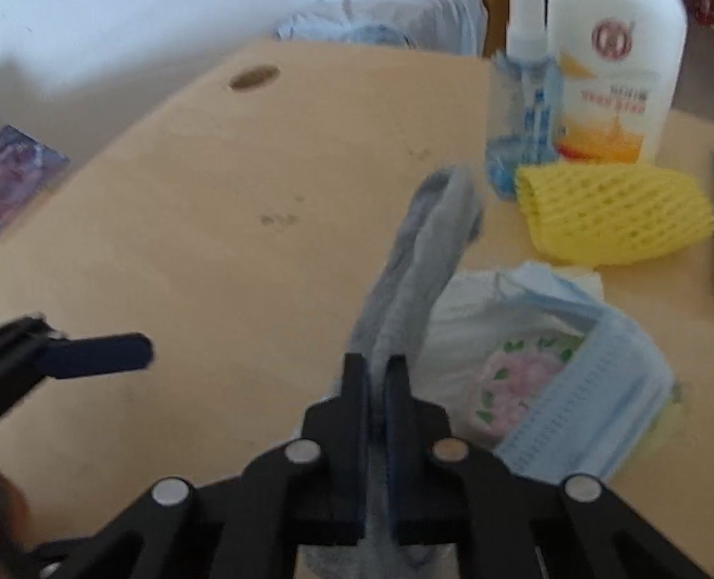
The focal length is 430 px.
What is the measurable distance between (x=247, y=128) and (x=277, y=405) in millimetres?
252

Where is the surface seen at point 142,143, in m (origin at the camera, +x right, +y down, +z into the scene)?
(-0.216, -0.141, 0.374)

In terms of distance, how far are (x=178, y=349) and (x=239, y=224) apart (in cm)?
9.4

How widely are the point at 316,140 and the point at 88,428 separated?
257mm

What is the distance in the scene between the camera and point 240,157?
32.1 cm

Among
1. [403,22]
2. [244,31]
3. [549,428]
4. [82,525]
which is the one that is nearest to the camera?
[549,428]

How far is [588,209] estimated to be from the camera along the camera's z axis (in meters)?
0.181

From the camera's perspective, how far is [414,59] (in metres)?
0.377

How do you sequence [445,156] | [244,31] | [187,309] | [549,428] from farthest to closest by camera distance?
[244,31], [445,156], [187,309], [549,428]

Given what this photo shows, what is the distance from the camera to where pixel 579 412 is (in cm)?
11.6

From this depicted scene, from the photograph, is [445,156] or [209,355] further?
[445,156]

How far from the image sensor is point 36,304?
26.5cm

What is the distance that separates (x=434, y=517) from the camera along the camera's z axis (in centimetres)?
6.9

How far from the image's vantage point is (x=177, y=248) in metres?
0.271

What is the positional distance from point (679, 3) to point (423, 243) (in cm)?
18.4

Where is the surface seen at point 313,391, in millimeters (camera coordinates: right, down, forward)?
(-20, 47, 195)

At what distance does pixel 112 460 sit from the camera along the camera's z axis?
185 mm

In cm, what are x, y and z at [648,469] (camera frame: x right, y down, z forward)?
(12.1, 7.9, 14.0)

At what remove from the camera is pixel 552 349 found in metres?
0.133

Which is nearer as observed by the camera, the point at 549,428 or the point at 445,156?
the point at 549,428

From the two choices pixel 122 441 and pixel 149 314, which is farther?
pixel 149 314

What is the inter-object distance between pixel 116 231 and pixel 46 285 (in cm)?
7.4

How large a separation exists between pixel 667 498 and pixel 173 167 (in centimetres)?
39.8
